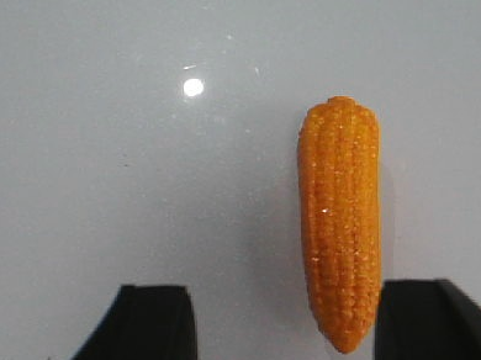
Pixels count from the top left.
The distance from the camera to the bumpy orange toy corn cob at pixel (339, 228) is 31.0 cm.
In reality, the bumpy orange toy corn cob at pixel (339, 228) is 4.1 cm wide.
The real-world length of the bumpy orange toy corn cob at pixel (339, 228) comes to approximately 13.7 cm.
